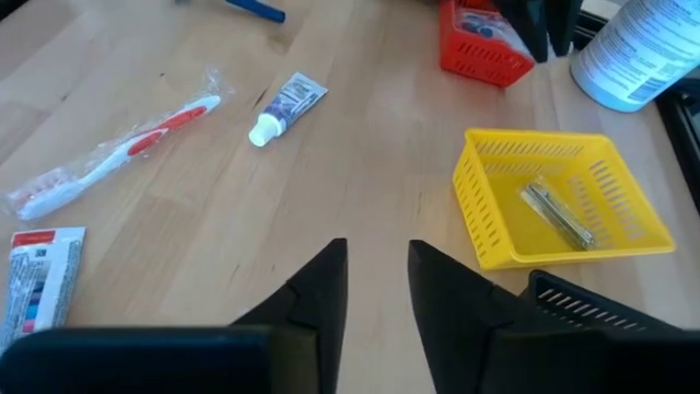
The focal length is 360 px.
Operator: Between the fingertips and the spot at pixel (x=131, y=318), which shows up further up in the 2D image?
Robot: the fingertips
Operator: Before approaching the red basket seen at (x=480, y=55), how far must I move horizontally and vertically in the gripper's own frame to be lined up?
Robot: right by 131 millimetres and up by 64 millimetres
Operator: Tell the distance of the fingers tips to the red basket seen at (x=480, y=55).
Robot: approximately 344 millimetres
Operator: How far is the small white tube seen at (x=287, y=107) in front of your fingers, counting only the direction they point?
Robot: approximately 219 millimetres
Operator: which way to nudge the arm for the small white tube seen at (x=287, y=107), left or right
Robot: left
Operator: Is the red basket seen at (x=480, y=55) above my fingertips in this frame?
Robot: yes
